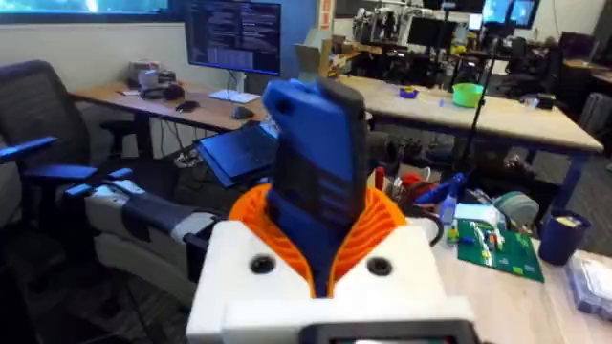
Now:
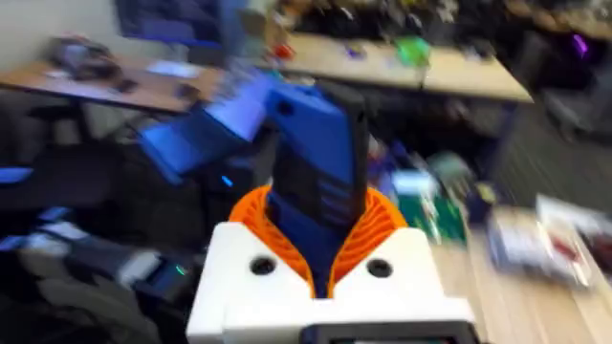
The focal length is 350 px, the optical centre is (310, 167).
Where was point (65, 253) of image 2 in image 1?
[124, 203]
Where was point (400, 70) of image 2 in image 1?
[452, 110]
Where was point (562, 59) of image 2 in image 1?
out of view
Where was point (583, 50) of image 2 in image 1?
out of view
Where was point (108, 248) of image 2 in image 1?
[165, 206]
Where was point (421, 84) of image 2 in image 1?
[474, 123]
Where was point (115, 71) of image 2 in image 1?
[180, 93]
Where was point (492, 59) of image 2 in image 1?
[553, 107]
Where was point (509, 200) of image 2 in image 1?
hidden
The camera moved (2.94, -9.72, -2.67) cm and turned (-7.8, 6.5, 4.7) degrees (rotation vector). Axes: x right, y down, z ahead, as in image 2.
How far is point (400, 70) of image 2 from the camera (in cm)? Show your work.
Match in image 1: (452, 110)
Lens distortion: small
Without the rotation = (452, 110) rotated by (7.8, -6.5, -4.7) degrees = (405, 53)
Disparity in y = 53 − 70 = -17 px
Pixels from centre = 53 − 167 = -114 px
Depth = (focal length × move down − pixels from centre × move ahead) / disparity = (350 × (-9.72) − (-114) × (-2.67)) / (-17) = (-3402 − 304.38) / (-17) = -3706.38 / (-17) = 218.0 cm
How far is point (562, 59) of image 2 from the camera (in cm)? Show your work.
Match in image 1: out of view, so can't triangulate
Estimated depth ≈ 388.0 cm
